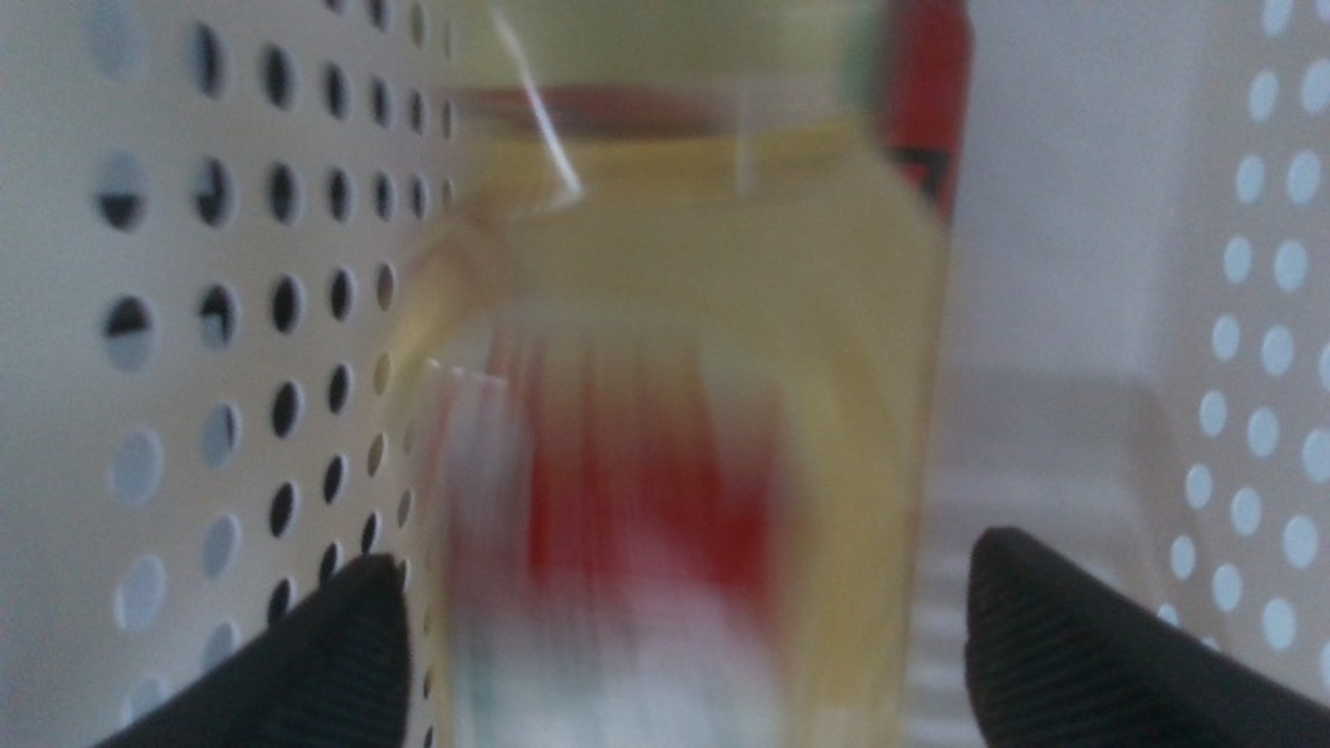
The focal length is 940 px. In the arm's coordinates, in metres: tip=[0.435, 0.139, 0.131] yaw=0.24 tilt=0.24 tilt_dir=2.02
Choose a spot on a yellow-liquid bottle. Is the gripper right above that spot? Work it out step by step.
Yellow-liquid bottle: at (686, 375)
Going straight down, the gripper lands at: (709, 456)
Gap right in the image ≈ -0.005 m
Gap up in the image ≈ 0.019 m
Image right, in the arm's axes = (cos(yaw), sin(yaw)) = (cos(0.24), sin(0.24)) = (0.971, 0.238)
Image up, in the arm's axes = (-sin(yaw), cos(yaw)) = (-0.238, 0.971)
Move = gap right · image right + gap up · image up = -0.005 · (0.971, 0.238) + 0.019 · (-0.238, 0.971) = (-0.009, 0.017) m
Target = tip + move = (0.435, 0.139) + (-0.009, 0.017) = (0.426, 0.156) m
Distance to move = √((-0.009)² + 0.017²) = 0.019 m
Lined up (within 0.02 m)? 0.019 < 0.02, so yes
